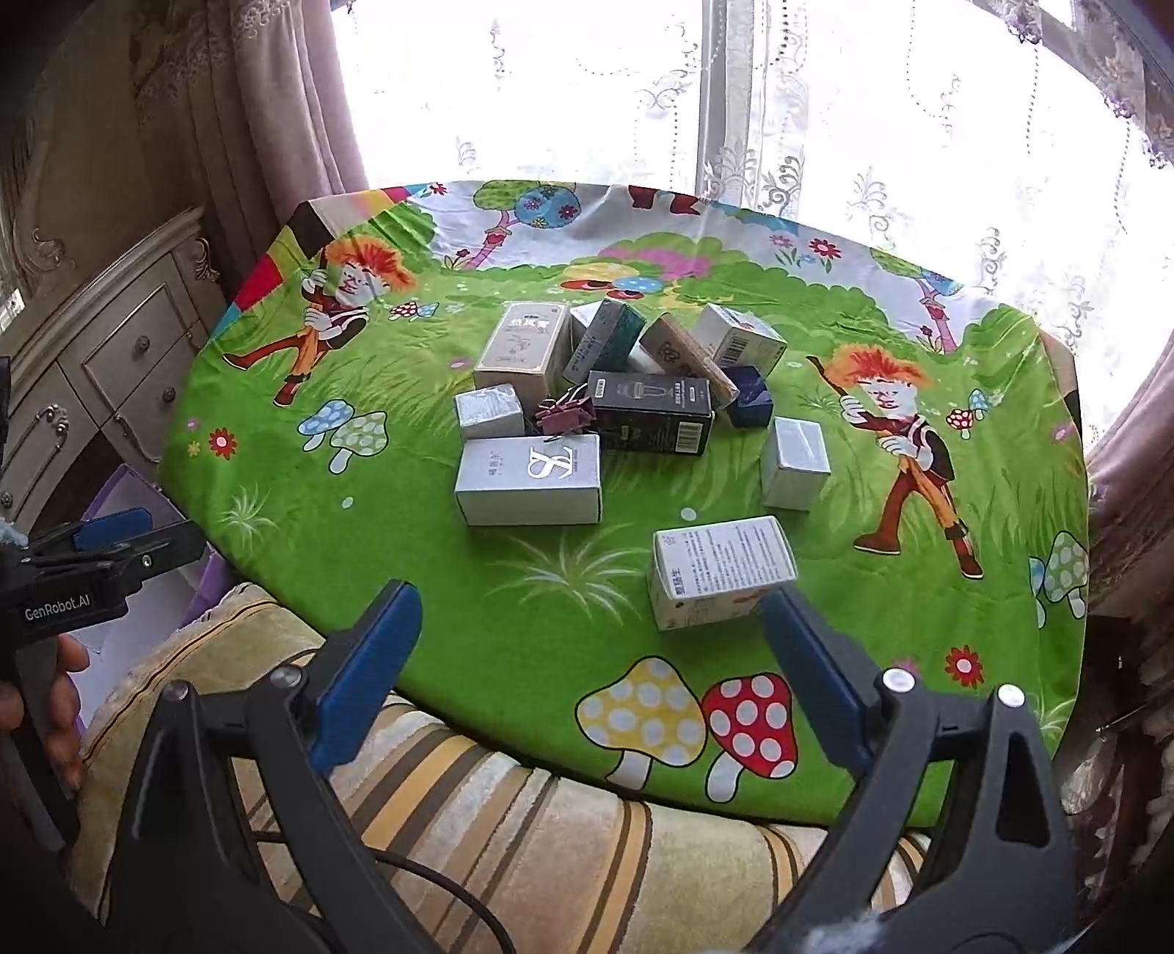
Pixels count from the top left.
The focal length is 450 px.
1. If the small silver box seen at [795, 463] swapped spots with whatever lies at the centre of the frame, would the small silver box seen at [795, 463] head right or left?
left
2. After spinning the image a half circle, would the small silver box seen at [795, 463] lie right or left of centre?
left
